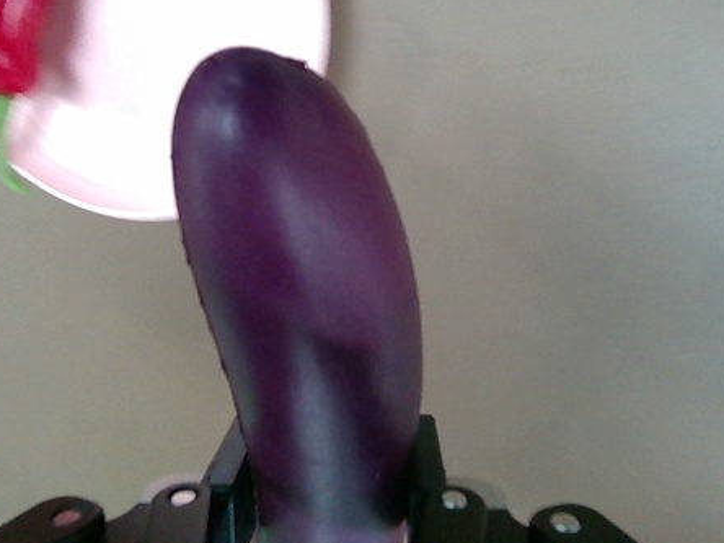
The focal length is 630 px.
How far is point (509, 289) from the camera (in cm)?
33.6
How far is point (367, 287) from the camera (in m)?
0.114
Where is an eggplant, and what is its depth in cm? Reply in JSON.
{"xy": [291, 220], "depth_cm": 10.5}
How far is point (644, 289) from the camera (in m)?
0.325
